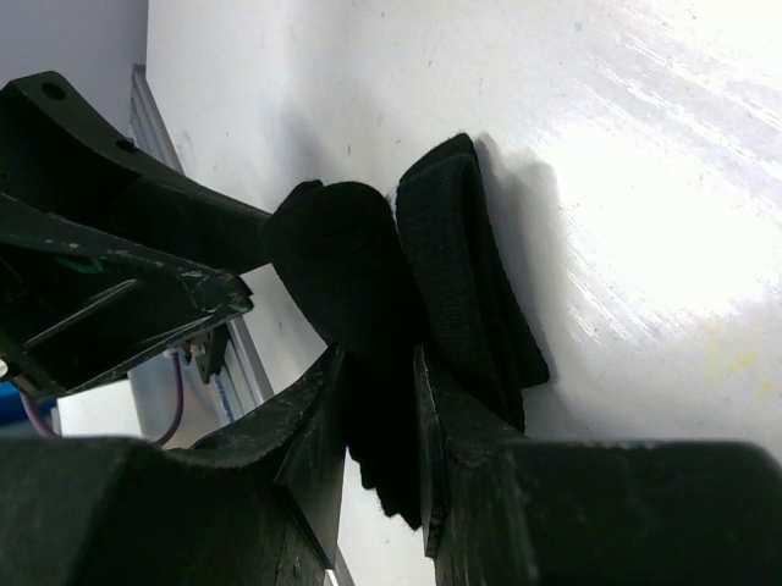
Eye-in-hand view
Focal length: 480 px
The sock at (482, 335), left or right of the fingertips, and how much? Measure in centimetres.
Approximately 2.5 cm right.

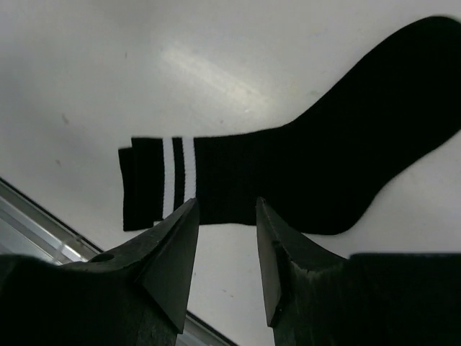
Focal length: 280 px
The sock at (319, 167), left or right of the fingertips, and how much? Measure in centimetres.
Approximately 7.2 cm right.

